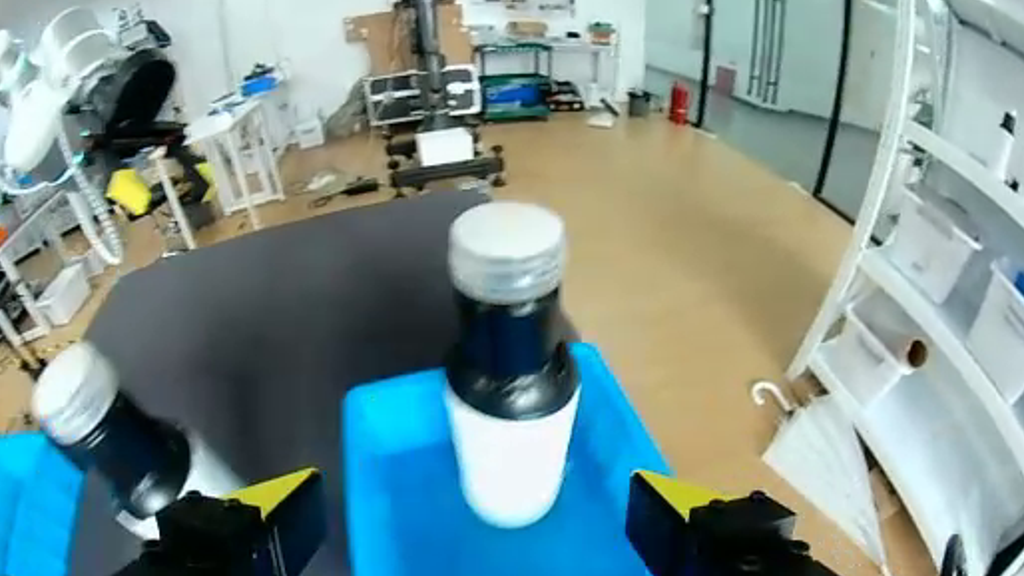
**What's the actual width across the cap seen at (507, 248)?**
1.6 inches.

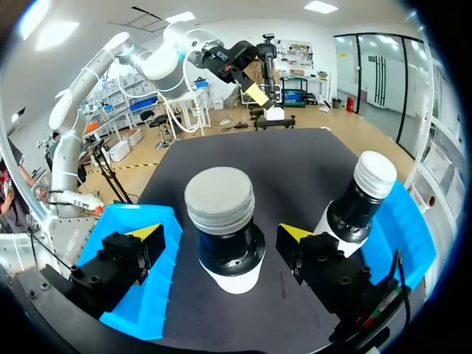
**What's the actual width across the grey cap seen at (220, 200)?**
1.4 inches.

